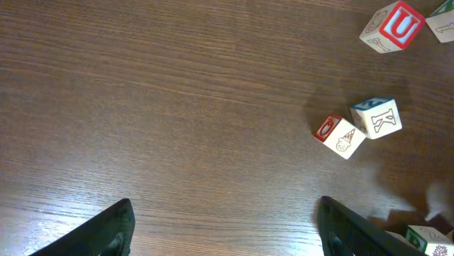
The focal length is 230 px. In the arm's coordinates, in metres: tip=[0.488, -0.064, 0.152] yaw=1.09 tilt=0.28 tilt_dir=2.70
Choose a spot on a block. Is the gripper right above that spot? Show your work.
Block: at (396, 23)
Going straight down, the gripper lands at: (228, 134)
Gap right in the picture ~ 0.144 m
Gap up in the picture ~ 0.107 m
Picture right, in the arm's axes = (cos(yaw), sin(yaw)) = (cos(1.09), sin(1.09)) = (0.462, 0.887)
Picture up, in the arm's axes = (-sin(yaw), cos(yaw)) = (-0.887, 0.462)
Move = gap right * picture right + gap up * picture up = 0.144 * (0.462, 0.887) + 0.107 * (-0.887, 0.462) = (-0.028, 0.177) m
New position = tip + move = (0.488, -0.064) + (-0.028, 0.177) = (0.460, 0.113) m
Distance to move = sqrt((-0.028)**2 + 0.177**2) = 0.179 m
Lined up (within 0.02 m)? 0.179 >= 0.02, so no
